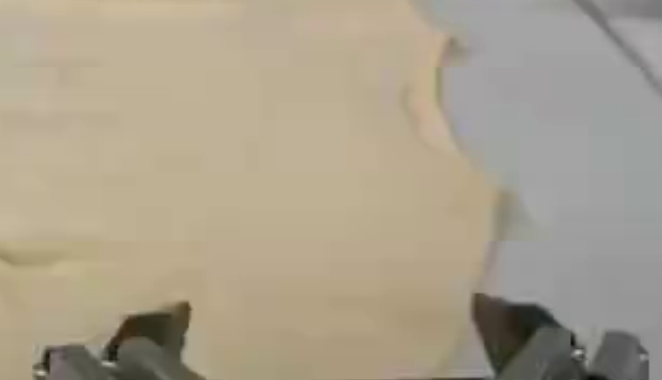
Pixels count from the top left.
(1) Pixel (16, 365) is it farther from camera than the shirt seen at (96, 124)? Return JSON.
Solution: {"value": false}
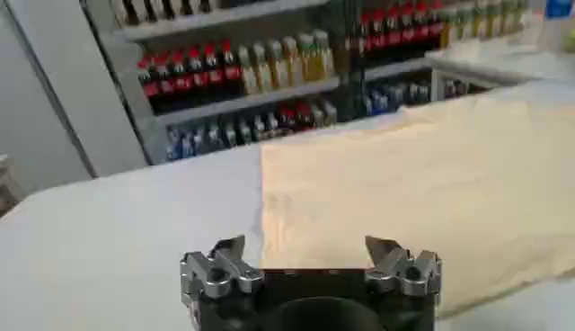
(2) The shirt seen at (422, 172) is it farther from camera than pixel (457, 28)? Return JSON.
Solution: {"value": false}
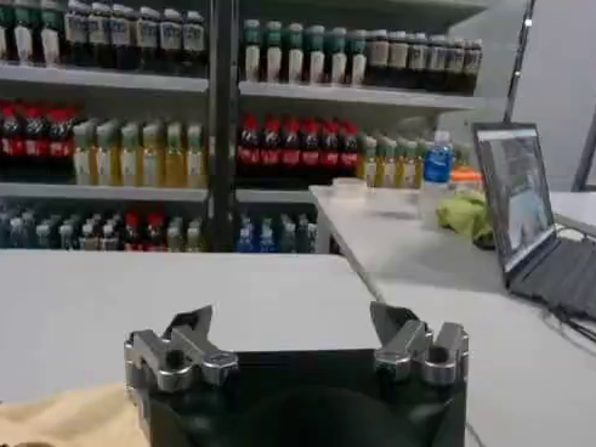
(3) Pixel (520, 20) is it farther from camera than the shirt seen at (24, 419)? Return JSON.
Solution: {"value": true}
